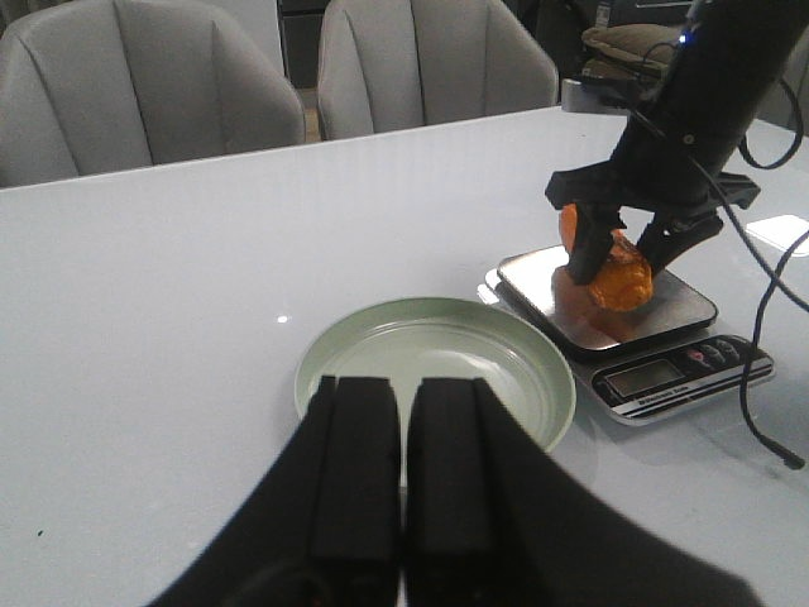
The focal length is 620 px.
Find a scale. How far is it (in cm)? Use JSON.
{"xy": [650, 361], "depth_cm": 46.0}
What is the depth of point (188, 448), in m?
0.425
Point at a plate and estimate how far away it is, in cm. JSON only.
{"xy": [402, 340], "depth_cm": 50.6}
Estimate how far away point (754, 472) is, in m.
0.405
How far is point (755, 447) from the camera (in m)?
0.424
